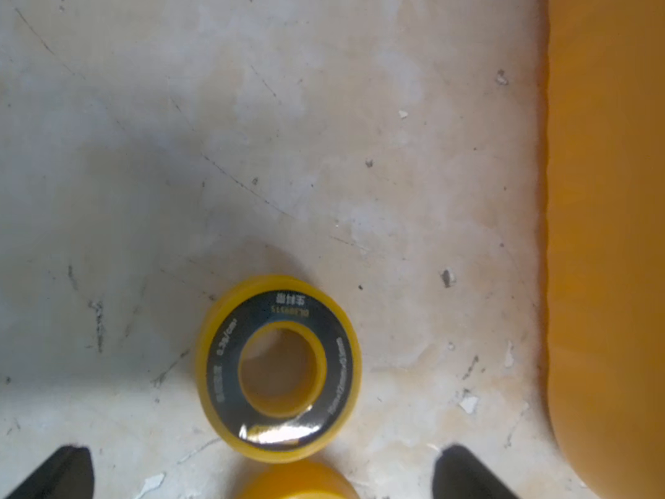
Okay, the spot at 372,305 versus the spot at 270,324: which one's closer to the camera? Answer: The spot at 270,324
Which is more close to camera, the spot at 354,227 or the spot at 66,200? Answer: The spot at 66,200
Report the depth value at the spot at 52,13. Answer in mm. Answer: Approx. 130mm
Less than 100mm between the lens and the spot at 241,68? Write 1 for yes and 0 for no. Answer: 0
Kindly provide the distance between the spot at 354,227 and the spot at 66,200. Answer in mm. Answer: Approx. 104mm
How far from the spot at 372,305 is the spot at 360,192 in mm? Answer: Approx. 41mm
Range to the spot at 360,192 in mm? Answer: Approx. 162mm
